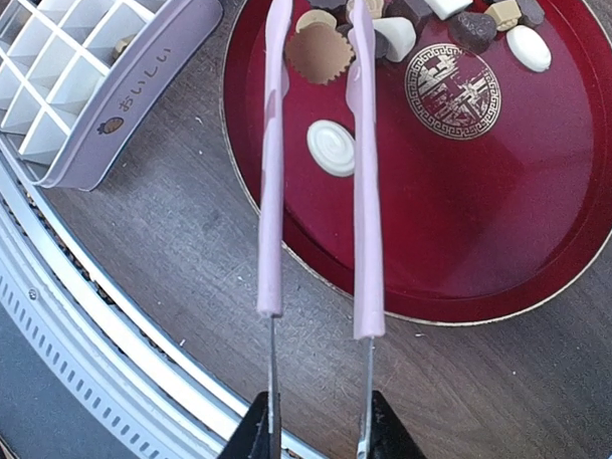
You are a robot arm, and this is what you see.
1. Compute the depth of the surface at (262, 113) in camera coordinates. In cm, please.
around 21.3 cm
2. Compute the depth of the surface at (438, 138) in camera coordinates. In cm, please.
around 20.4 cm
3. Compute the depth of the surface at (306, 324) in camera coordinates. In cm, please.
around 22.0 cm
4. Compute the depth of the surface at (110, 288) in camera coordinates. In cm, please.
around 23.2 cm
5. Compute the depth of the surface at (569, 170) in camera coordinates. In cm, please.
around 19.6 cm
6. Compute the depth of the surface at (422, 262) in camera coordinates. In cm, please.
around 20.9 cm
